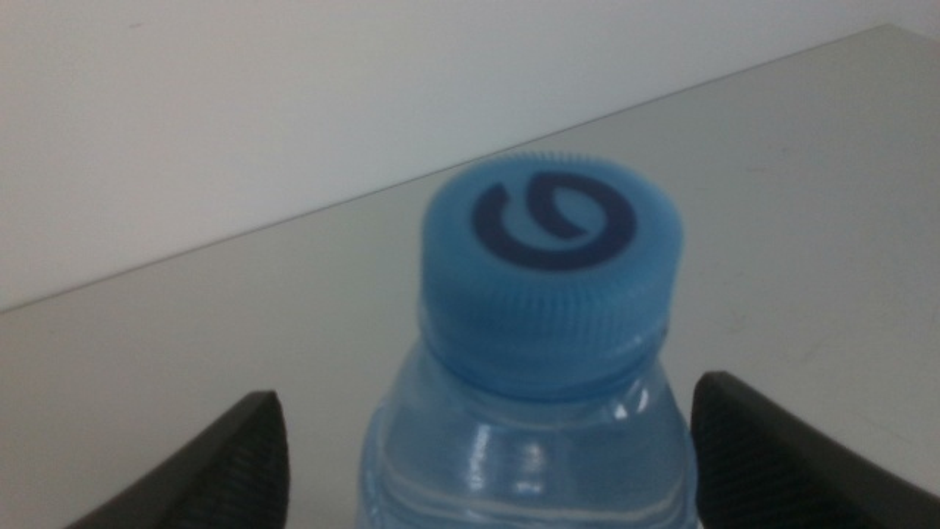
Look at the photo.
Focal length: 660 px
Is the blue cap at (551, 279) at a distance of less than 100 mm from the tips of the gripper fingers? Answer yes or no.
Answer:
No
